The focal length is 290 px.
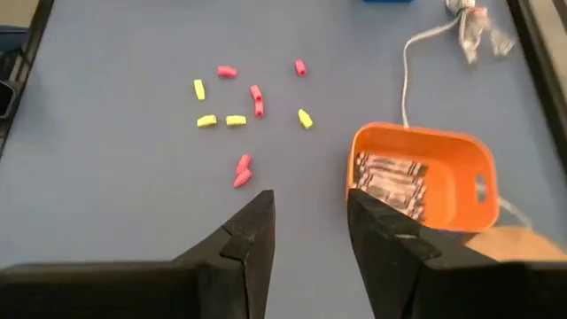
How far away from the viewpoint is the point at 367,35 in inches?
17.27

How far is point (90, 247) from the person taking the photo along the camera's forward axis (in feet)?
1.052

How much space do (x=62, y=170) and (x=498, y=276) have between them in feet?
1.414

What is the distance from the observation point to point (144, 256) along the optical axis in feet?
1.049

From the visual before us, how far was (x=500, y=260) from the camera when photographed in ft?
1.010

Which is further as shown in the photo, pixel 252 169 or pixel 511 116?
pixel 511 116

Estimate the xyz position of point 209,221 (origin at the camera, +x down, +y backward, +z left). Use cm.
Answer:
(7.1, -33.6, 8.6)

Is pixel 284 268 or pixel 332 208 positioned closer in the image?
pixel 284 268

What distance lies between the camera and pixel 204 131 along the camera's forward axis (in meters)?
0.374

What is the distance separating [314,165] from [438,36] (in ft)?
0.956

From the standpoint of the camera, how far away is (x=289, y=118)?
1.267ft

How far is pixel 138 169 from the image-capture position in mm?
353

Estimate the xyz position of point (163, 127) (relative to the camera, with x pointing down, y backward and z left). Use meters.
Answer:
(-0.042, -0.374, 0.156)

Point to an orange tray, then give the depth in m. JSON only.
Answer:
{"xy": [461, 168], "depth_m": 0.341}

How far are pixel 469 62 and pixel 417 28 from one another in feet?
0.304

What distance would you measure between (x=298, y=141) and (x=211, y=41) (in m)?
0.201

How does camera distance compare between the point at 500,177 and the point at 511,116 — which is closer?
the point at 500,177

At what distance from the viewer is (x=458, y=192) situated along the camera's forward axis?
1.114 feet
